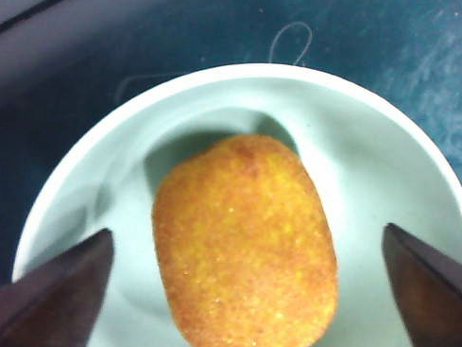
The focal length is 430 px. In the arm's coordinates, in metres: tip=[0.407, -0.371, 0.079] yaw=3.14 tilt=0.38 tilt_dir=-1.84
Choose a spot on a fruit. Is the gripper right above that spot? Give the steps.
Fruit: pixel (245, 246)
Spot straight below the gripper: (253, 238)
Error right in the picture ~ -0.002 m
Error up in the picture ~ -0.002 m
Picture right, in the arm's axes = (cos(yaw), sin(yaw)) = (cos(3.14), sin(3.14)) = (-1.000, 0.002)
Picture up, in the arm's axes = (-sin(yaw), cos(yaw)) = (-0.002, -1.000)
Move = error right * picture right + error up * picture up = -0.002 * (-1.000, 0.002) + (-0.002) * (-0.002, -1.000) = (0.002, 0.002) m
New position = tip + move = (0.407, -0.371) + (0.002, 0.002) = (0.409, -0.369) m
Distance to move = sqrt(0.002**2 + 0.002**2) = 0.003 m
Lined up (within 0.02 m)? 0.003 < 0.02, so yes
